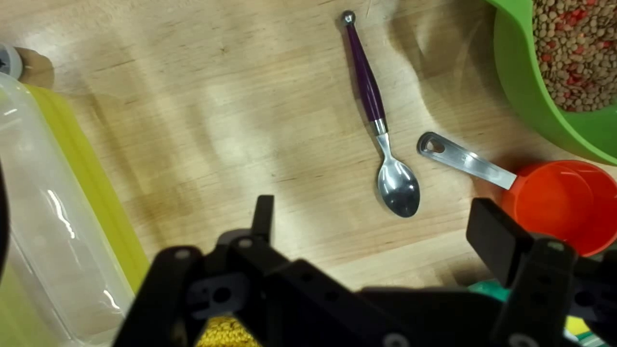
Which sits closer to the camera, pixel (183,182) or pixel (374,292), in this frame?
pixel (374,292)

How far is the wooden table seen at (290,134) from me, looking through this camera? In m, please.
0.290

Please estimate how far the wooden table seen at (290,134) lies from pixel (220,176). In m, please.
0.068

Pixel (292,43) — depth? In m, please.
0.279

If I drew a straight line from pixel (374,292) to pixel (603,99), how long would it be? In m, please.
0.294

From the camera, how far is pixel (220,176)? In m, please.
0.294

